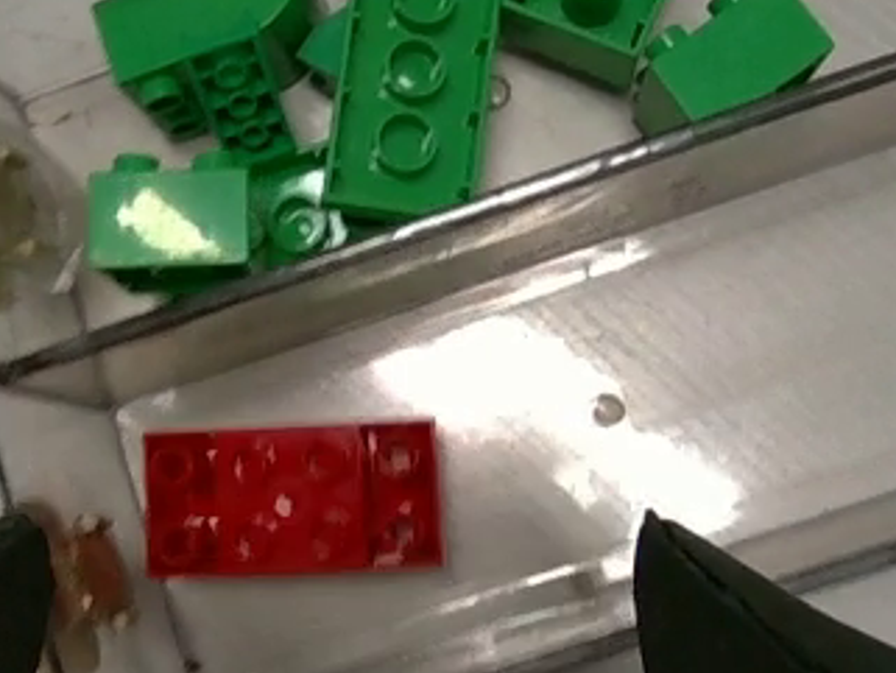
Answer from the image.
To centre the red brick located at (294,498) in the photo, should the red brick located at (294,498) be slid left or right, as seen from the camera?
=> right
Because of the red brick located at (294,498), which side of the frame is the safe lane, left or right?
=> right
